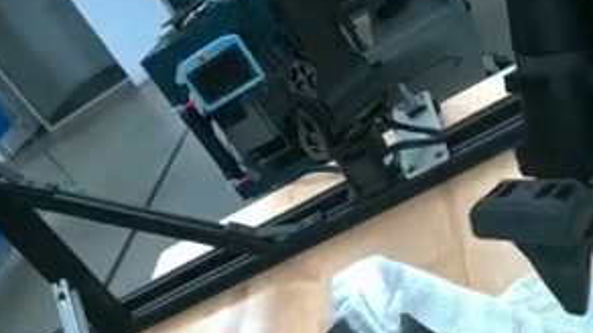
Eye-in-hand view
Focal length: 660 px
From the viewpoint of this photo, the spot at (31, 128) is 5.17 m away.
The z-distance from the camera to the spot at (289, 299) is 0.66 m.
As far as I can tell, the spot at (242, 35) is 2.75 m from the camera.
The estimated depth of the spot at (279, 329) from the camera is 0.63 m.
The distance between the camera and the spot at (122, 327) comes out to 0.79 m.
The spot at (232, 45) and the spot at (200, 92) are 0.24 m apart.
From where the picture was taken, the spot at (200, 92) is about 2.80 m away.
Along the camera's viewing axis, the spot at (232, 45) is 2.73 m out.
